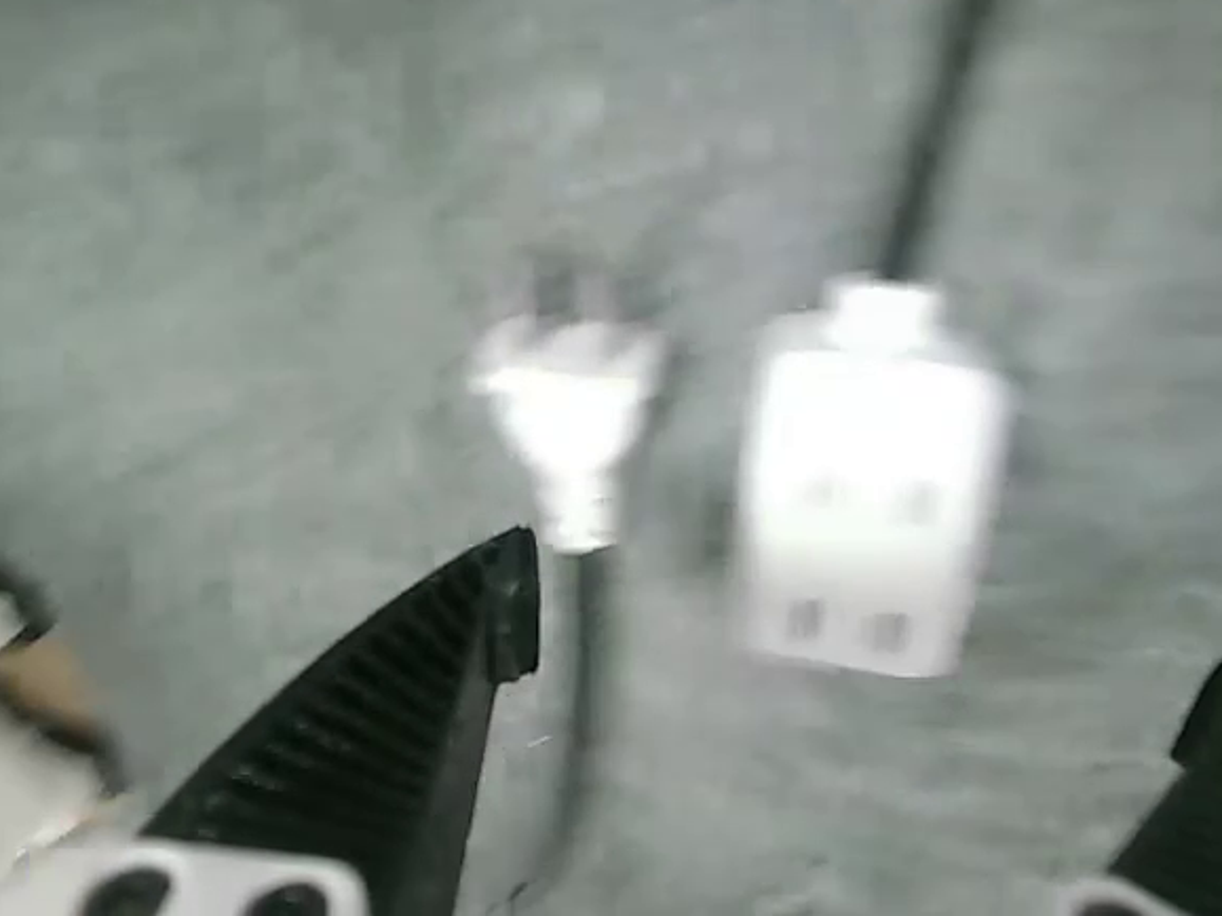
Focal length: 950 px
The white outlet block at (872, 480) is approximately 3.8 cm in width.
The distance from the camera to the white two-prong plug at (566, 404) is 14.5 cm.
